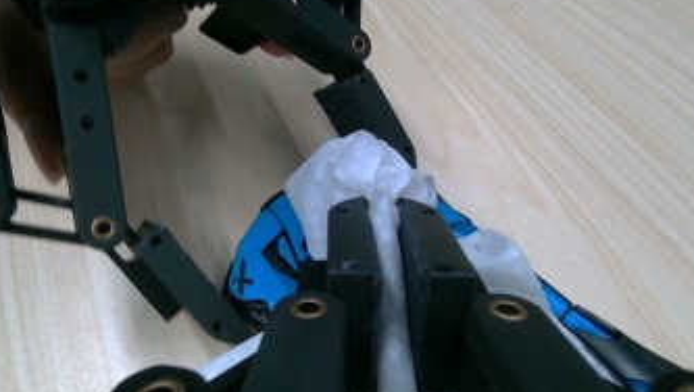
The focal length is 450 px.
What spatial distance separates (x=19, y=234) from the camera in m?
0.099

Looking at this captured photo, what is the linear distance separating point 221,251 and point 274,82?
0.086 m

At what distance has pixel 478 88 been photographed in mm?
204

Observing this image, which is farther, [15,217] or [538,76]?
[538,76]

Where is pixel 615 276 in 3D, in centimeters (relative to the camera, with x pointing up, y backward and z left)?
(-2.7, -15.2, -8.9)

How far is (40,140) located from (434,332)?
109 millimetres

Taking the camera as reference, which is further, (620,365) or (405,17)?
(405,17)

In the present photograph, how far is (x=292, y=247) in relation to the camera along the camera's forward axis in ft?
0.385

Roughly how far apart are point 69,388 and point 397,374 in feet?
0.334

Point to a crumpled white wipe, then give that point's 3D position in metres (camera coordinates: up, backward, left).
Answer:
(353, 165), at (0.006, -0.089, -0.001)

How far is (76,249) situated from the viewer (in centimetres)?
14.8

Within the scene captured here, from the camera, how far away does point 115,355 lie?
129mm

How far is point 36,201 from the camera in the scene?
10.3cm

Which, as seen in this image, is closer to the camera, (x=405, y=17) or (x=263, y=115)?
(x=263, y=115)

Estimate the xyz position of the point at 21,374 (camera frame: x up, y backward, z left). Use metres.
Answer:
(-0.051, -0.125, 0.092)

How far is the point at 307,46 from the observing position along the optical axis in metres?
0.136

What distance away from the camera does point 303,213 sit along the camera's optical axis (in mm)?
93

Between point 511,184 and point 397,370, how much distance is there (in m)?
0.117
